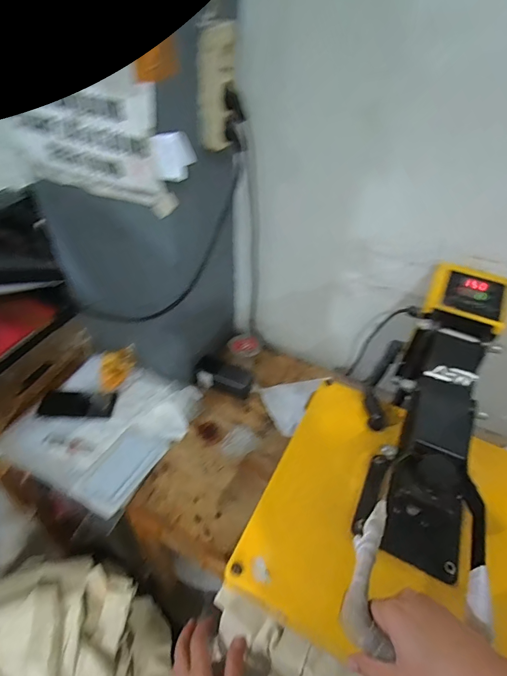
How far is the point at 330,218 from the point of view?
0.781 metres

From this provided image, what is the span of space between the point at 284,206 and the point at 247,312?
26.7 cm

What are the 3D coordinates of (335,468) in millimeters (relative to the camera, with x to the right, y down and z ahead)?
(126, 201, 589)

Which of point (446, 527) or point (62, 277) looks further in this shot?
point (62, 277)

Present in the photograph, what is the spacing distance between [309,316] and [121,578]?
0.698 metres

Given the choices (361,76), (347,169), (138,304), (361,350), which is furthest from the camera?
(361,350)

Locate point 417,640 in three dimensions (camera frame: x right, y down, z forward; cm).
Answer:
(13.6, 25.1, 31.9)

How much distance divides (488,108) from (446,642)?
2.299 feet

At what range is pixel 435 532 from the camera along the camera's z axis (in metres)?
0.513

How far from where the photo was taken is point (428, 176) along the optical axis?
704mm

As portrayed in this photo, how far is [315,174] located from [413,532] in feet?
2.061

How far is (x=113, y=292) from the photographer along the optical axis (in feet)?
2.703

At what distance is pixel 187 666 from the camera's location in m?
0.447

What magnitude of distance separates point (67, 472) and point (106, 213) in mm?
491

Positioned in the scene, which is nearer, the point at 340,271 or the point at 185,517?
the point at 185,517

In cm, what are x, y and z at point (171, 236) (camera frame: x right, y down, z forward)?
(-14.5, -17.9, 67.7)

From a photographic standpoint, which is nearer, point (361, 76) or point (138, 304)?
point (361, 76)

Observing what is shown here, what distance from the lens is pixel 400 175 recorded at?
2.340ft

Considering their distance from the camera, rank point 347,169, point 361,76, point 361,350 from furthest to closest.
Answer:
point 361,350 > point 347,169 > point 361,76

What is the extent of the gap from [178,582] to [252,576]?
2.792ft

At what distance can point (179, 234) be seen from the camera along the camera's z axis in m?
0.677

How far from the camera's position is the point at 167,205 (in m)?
0.583

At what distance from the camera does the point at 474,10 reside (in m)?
0.526
